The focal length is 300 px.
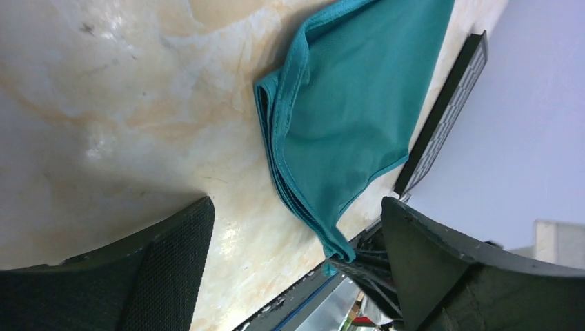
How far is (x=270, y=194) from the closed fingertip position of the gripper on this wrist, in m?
0.054

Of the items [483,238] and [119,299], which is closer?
[119,299]

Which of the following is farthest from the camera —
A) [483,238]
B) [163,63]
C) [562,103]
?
[483,238]

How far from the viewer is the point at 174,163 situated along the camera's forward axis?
0.398 feet

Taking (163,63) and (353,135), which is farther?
(353,135)

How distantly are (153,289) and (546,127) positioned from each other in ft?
2.895

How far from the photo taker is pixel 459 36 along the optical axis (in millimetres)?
434

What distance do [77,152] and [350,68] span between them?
0.159m

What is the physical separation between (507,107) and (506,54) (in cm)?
12.8

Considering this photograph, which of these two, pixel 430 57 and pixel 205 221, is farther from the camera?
pixel 430 57

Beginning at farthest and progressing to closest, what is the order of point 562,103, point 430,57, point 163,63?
point 562,103 → point 430,57 → point 163,63

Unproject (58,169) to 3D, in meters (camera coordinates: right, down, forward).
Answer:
(-0.071, 0.001, 0.087)

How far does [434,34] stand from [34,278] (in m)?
0.320

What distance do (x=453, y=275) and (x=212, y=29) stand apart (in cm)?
11.0

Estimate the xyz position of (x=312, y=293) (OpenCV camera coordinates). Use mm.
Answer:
(21, 186, 433)

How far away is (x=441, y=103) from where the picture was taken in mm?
515

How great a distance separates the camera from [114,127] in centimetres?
9.5

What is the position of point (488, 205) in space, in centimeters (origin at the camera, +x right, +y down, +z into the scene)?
(50.3, 10.4, 77.7)

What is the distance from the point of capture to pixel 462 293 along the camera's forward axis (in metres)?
0.076

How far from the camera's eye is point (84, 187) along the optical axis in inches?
3.79

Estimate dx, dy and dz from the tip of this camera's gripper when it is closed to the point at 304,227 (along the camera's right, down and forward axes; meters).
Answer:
(0.007, 0.039, 0.133)

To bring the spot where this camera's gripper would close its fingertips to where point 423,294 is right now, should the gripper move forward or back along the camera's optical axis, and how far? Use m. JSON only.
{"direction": "back", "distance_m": 0.051}

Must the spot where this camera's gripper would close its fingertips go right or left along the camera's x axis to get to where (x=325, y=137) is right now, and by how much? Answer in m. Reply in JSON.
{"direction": "right", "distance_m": 0.020}

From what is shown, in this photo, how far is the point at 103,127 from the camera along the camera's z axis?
0.092 m

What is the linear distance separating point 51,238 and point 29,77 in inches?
2.07

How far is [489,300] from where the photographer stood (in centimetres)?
6.5

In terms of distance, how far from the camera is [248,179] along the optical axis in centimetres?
17.0
